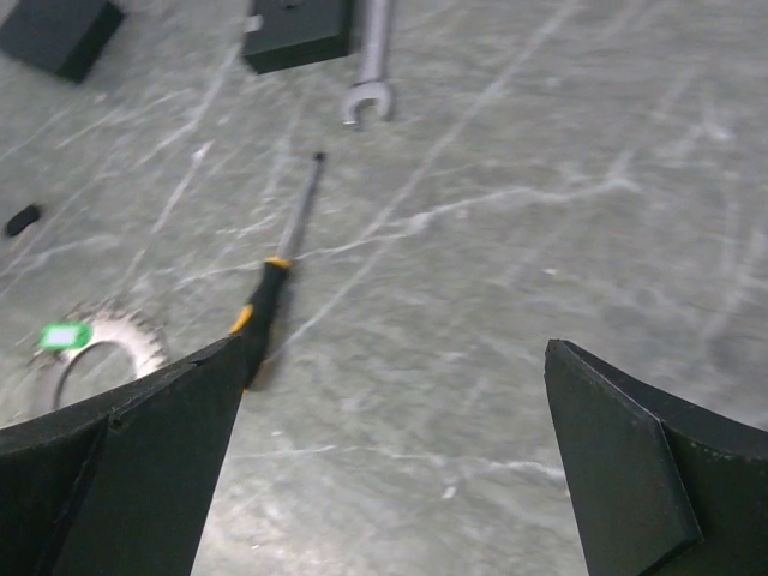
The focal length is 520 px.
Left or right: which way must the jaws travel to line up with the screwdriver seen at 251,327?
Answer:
Confirmed: left.
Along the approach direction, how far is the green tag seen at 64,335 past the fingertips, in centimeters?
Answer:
Something like 17.7 cm.
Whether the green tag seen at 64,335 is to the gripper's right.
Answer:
No.
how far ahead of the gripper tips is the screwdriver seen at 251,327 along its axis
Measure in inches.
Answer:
About 5.3 in, forward only.
